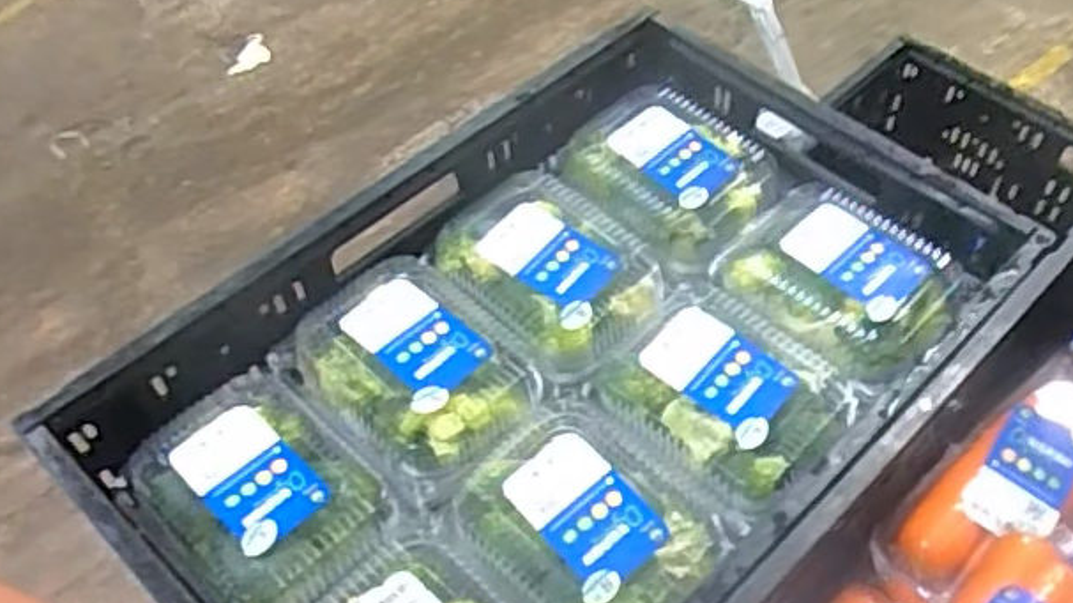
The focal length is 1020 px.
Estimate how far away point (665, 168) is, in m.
0.820
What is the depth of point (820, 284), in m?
0.747
